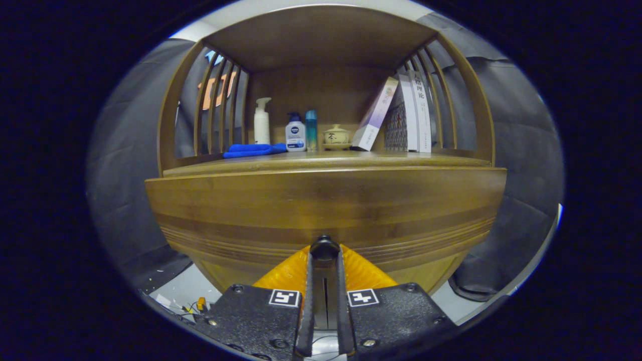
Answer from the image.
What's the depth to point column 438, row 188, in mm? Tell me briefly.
Looking through the camera, point column 438, row 188 is about 157mm away.
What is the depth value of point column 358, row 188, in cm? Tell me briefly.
The depth of point column 358, row 188 is 15.9cm.
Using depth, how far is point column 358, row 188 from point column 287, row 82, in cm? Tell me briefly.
Going straight from point column 358, row 188 to point column 287, row 82 covers 50.6cm.
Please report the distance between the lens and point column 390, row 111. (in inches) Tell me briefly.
Point column 390, row 111 appears at a camera distance of 15.4in.
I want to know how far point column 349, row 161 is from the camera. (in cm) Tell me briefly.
Along the camera's viewing axis, point column 349, row 161 is 15.9cm out.
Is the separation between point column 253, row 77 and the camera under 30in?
Yes
